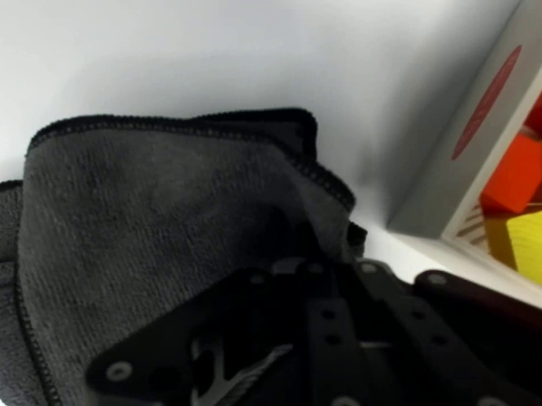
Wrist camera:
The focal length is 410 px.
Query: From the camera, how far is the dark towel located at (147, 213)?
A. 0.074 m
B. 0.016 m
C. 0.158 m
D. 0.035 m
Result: C.
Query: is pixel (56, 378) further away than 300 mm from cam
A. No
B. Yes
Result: A.
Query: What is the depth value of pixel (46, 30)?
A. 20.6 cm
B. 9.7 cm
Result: A.
